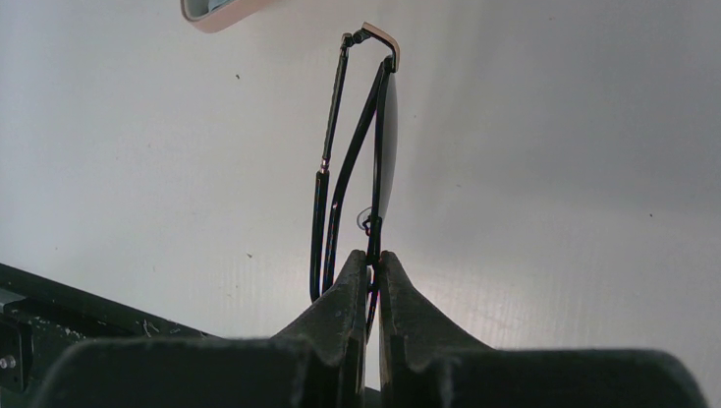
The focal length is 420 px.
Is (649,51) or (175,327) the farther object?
(175,327)

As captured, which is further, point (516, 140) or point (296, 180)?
point (296, 180)

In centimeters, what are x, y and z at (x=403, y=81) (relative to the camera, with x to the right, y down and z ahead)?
(2.4, -6.9, 23.9)

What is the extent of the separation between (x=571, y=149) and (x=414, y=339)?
0.567ft

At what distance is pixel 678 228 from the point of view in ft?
0.630

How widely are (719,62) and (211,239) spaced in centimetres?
31.1

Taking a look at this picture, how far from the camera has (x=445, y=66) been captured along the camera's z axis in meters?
0.229

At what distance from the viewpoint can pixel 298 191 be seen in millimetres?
277

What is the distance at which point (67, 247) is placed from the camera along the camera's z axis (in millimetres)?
381

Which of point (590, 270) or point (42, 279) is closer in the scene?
point (590, 270)

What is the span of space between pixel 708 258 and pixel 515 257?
0.286 ft

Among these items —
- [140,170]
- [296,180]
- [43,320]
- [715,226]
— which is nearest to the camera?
[715,226]

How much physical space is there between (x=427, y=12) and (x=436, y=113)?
0.180 ft

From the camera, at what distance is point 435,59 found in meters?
0.231

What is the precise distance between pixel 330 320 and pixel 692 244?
0.194 meters

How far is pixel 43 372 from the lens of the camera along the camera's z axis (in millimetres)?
408

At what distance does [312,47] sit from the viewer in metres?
0.260

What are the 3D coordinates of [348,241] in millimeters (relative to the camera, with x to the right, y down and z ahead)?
(-7, 23, 265)

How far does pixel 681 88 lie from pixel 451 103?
10.7 centimetres

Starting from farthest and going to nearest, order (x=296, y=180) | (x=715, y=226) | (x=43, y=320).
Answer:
(x=43, y=320)
(x=296, y=180)
(x=715, y=226)

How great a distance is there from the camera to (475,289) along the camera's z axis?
0.774 ft

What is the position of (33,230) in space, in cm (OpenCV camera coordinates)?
(-30.0, 2.4, 39.7)

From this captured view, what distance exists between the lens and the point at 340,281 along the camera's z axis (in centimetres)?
10.9
